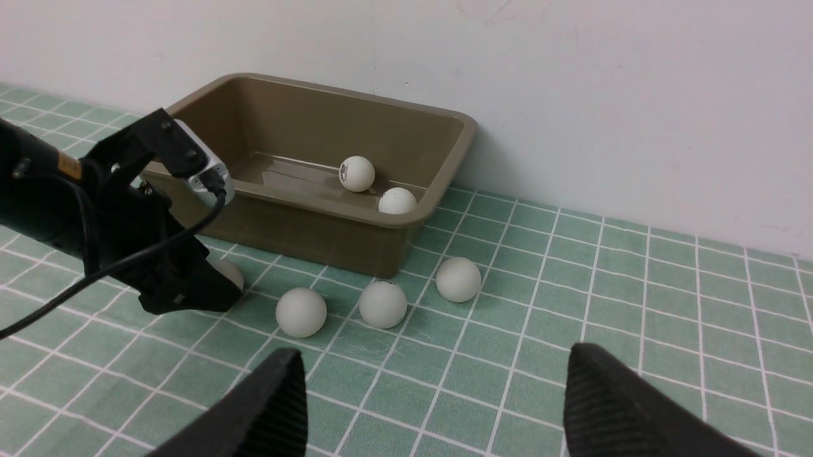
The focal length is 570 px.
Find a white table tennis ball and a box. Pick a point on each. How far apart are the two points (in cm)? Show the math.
White table tennis ball: pixel (300, 306), depth: about 45.3 cm
Box: pixel (283, 127), depth: about 68.3 cm
Difference in the image plane: about 19.7 cm
Depth difference = 68.3 - 45.3 = 23.0 cm
Distance = sqrt(difference in the image plane^2 + depth difference^2) = sqrt(19.7^2 + 23.0^2) = 30.3 cm
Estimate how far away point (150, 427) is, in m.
0.398
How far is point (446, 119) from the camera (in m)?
0.621
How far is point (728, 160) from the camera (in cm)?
57.0
